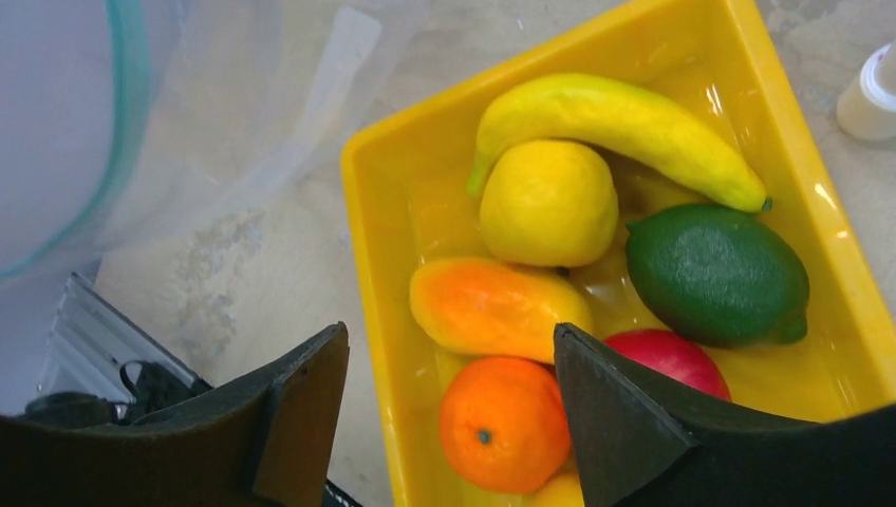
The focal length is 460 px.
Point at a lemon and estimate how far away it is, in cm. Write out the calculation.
Pixel: (547, 202)
Edges: (481, 203), (617, 203)
Span in the image = 617 − 481 = 136 px
True span ≈ 7.3 cm
Distance = focal length × true span / span in the image = 460 × 7.3 / 136 = 24.7 cm
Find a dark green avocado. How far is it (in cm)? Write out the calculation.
Pixel: (715, 273)
Edges: (717, 204), (717, 345)
Span in the image = 345 − 204 = 141 px
True span ≈ 6.8 cm
Distance = focal length × true span / span in the image = 460 × 6.8 / 141 = 22.2 cm
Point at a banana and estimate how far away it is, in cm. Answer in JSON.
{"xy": [614, 117], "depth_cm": 22.6}
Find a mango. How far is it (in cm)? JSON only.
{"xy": [487, 306], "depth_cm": 26.3}
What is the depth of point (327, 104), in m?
0.410
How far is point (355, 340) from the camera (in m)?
0.364
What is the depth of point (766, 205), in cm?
22.3
